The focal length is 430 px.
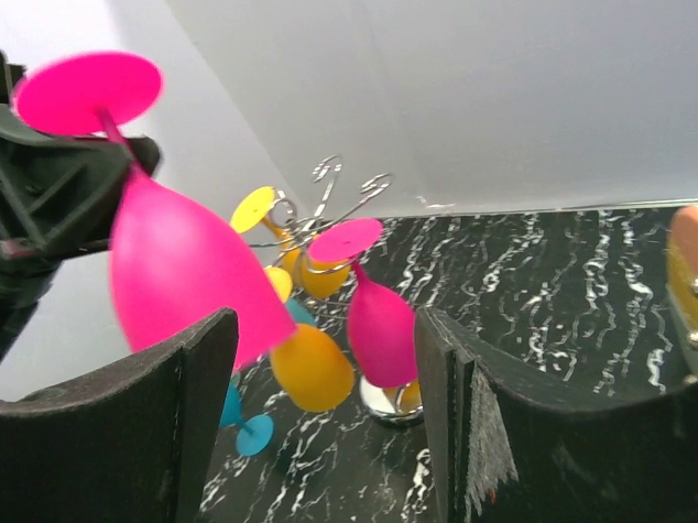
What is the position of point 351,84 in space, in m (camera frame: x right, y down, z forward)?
(0.006, -0.348, 0.852)

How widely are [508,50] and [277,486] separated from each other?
756 millimetres

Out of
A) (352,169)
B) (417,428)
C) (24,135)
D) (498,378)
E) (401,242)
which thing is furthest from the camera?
(352,169)

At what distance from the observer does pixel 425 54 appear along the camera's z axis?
738mm

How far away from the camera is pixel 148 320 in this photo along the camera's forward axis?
0.662 ft

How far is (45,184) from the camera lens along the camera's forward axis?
25.2cm

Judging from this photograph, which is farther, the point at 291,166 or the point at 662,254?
the point at 291,166

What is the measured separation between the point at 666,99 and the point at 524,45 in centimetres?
21.4

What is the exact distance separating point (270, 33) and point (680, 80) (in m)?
0.696

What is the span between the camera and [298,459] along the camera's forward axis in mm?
665

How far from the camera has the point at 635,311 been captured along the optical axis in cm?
58.3

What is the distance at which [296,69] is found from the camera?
0.891m

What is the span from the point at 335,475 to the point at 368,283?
13.30 inches

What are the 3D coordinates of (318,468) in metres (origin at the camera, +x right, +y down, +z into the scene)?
(-0.045, 0.307, 0.637)

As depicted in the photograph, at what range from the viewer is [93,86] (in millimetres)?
215

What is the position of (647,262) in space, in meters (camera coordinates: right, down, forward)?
(0.437, 0.002, 0.627)

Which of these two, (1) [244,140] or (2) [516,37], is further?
(1) [244,140]

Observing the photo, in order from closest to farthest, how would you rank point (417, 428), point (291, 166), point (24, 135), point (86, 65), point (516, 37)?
1. point (86, 65)
2. point (24, 135)
3. point (417, 428)
4. point (516, 37)
5. point (291, 166)

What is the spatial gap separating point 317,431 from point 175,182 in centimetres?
59.7

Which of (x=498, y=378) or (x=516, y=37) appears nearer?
(x=498, y=378)

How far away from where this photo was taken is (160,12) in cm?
89.1

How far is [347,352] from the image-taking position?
778mm

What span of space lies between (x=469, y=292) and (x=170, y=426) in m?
0.703
